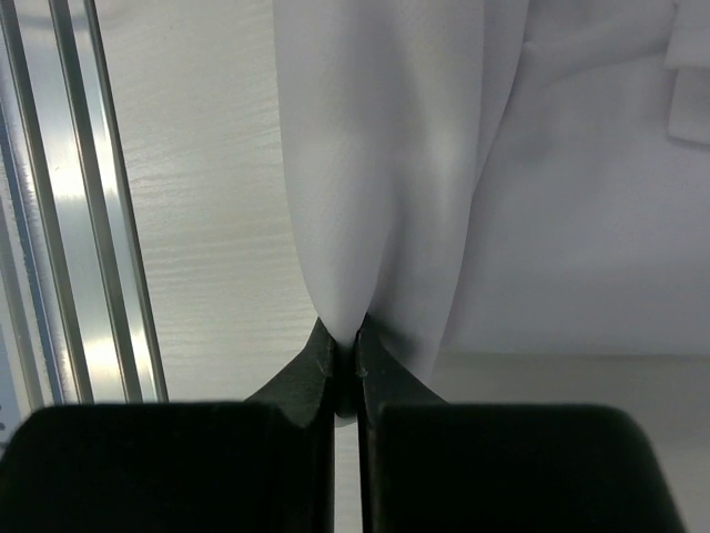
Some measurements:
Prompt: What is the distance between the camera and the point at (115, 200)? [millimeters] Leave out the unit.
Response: 193

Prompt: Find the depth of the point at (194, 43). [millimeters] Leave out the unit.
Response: 173

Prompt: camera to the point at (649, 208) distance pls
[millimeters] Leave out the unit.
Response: 131

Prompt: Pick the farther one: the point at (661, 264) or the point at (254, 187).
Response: point at (254, 187)

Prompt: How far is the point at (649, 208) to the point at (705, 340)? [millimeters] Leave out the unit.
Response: 44

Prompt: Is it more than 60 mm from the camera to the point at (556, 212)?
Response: yes

